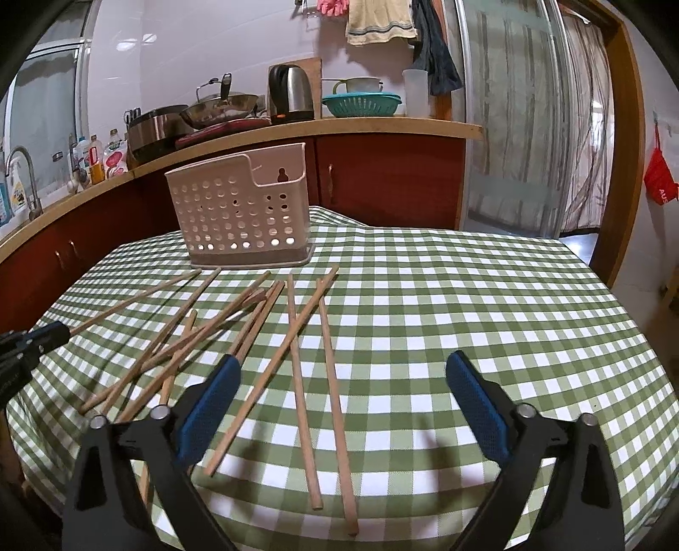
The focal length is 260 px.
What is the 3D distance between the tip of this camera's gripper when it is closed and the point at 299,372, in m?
0.071

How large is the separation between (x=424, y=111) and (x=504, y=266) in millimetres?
750

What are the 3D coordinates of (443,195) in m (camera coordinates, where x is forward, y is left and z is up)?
(0.606, -0.262, 0.233)

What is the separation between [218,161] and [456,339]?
0.989 feet

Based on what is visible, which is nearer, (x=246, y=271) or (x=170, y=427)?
(x=170, y=427)

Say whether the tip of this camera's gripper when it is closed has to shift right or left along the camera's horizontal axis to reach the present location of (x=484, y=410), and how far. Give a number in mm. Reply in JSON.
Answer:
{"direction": "right", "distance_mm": 48}

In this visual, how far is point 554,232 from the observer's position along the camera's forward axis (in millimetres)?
1176

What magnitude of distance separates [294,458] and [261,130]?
2.255 ft

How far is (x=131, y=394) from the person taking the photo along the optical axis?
0.514 feet

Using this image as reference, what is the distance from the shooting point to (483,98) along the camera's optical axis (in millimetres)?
983

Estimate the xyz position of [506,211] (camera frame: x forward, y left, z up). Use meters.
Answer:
(1.319, -1.006, 0.456)

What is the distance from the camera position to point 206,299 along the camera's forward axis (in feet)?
0.891

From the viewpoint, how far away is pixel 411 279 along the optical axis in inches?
11.18

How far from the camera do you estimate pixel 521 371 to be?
16.4cm

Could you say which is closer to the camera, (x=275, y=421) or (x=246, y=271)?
(x=275, y=421)

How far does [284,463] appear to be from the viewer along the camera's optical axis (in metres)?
0.126

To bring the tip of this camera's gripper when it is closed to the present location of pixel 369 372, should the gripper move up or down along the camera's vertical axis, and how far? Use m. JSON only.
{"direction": "down", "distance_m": 0.027}

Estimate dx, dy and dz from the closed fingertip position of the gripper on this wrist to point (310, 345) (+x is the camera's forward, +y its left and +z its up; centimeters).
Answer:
(8.1, 2.7, -1.2)

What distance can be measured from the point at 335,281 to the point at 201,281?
178mm

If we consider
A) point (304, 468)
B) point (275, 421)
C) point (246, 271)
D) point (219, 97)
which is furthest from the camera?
point (219, 97)

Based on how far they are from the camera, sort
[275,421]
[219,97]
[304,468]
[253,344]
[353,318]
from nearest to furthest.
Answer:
1. [304,468]
2. [275,421]
3. [253,344]
4. [353,318]
5. [219,97]

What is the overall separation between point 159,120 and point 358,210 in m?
0.909

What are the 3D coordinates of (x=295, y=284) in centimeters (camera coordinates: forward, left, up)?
(28.8, 5.2, 0.2)

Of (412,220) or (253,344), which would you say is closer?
(253,344)

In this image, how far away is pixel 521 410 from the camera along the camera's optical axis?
6.3 cm

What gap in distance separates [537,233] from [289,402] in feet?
5.826

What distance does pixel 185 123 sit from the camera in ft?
2.673
